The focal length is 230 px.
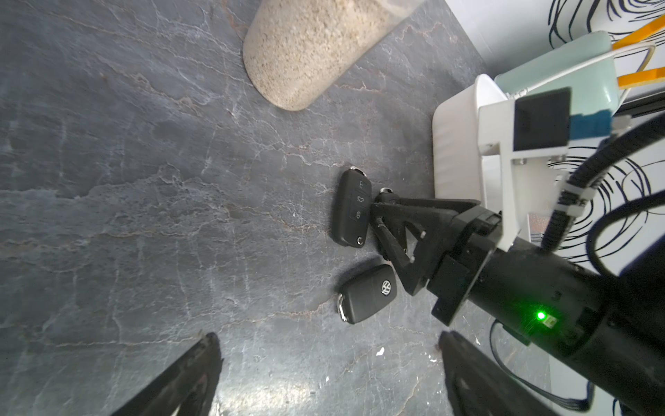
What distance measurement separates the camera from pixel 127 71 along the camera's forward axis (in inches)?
5.07

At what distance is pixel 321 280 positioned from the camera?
0.630 ft

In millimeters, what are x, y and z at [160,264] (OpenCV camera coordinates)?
(-94, 28, 129)

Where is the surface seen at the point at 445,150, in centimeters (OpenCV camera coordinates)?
(14.7, -7.1, 29.7)

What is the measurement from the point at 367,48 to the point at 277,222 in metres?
0.12

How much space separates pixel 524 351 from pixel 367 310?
487mm

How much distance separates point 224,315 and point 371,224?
13.8 centimetres

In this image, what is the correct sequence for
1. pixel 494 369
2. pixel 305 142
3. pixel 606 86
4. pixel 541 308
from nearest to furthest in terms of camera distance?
1. pixel 494 369
2. pixel 541 308
3. pixel 305 142
4. pixel 606 86

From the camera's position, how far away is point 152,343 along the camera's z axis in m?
0.12

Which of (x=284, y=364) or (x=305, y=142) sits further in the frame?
(x=305, y=142)

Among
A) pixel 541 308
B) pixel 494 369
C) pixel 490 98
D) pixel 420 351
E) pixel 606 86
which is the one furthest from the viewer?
pixel 606 86

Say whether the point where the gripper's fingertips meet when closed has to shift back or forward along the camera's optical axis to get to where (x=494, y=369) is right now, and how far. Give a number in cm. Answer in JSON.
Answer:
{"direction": "back", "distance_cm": 2.5}

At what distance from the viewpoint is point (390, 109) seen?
0.902 ft

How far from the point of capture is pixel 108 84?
123 mm

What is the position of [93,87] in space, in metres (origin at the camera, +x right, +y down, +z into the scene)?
(-0.122, -0.059, 0.120)

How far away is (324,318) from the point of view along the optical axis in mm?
190

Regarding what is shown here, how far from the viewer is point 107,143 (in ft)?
0.40

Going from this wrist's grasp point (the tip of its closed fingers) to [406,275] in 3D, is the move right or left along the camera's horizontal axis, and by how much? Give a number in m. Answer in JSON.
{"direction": "right", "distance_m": 0.061}

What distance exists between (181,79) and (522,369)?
67.4 centimetres

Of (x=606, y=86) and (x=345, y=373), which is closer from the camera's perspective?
(x=345, y=373)

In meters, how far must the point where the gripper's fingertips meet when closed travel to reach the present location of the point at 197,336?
0.09

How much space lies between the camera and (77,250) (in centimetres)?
11.1

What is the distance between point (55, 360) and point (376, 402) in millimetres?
226

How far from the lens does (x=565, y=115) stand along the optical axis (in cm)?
12.9

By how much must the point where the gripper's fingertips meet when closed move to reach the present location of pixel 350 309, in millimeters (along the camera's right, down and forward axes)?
(16, 25, 94)

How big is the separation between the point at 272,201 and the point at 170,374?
115 millimetres
